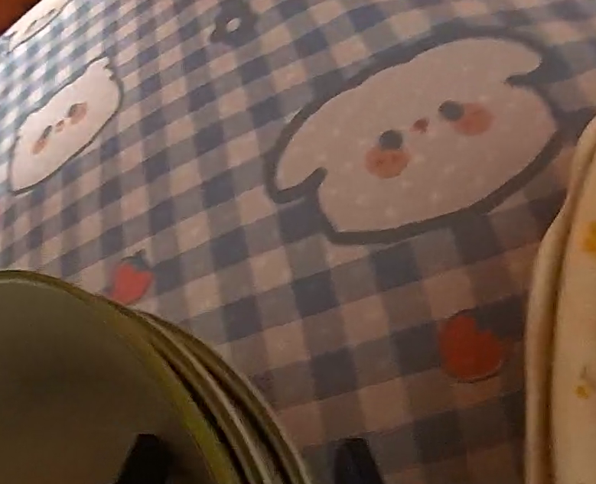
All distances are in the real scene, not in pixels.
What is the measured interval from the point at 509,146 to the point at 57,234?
0.22m

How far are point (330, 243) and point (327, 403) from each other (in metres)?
0.06

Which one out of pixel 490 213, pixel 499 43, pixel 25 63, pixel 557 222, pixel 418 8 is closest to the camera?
pixel 557 222

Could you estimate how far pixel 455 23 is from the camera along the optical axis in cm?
18.4

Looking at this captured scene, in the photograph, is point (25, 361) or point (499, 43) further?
point (499, 43)

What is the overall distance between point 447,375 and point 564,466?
5.8 cm

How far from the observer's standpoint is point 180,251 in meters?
0.19

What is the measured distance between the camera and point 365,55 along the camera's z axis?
0.637 ft

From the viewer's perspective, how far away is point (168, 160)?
215 mm

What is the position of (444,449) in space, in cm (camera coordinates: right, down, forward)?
(4.7, 6.2, 13.0)

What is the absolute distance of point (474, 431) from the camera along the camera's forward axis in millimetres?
129

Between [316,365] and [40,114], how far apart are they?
0.860ft

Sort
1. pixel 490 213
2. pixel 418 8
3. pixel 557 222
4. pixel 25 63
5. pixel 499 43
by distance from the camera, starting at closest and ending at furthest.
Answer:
pixel 557 222 < pixel 490 213 < pixel 499 43 < pixel 418 8 < pixel 25 63

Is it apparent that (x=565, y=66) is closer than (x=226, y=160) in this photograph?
Yes

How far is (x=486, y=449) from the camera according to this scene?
0.12m

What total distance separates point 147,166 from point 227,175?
1.93 inches

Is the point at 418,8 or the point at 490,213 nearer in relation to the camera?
the point at 490,213

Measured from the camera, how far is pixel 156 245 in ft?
0.66

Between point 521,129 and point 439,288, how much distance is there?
0.07 meters

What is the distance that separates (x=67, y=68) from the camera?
0.29 meters

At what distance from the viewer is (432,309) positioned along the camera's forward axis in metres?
0.15

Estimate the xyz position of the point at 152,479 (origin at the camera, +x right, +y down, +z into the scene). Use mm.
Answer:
(-30, 49, 86)

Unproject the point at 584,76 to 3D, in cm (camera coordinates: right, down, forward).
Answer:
(11.3, -7.1, 15.5)
